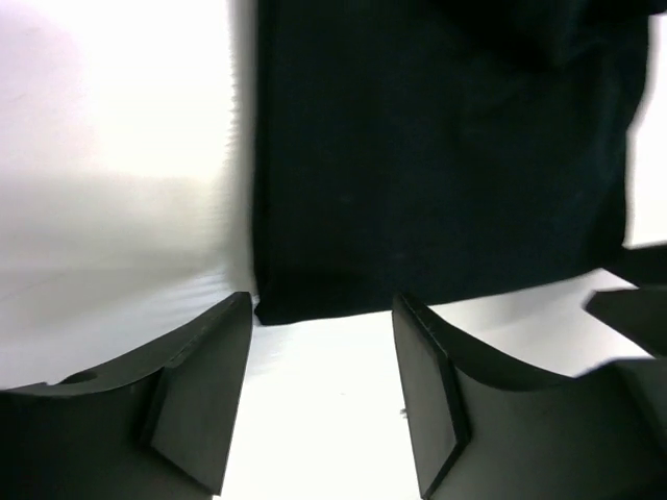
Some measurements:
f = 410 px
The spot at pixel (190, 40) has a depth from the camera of 0.137 meters.
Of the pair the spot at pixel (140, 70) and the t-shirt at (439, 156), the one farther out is the t-shirt at (439, 156).
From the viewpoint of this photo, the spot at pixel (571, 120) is 0.228 meters away.
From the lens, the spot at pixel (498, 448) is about 0.058 meters away.
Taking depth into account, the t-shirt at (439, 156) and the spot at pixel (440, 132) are 0.011 meters apart.
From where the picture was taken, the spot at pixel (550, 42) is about 0.195 meters away.
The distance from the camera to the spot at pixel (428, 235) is 0.198 meters.
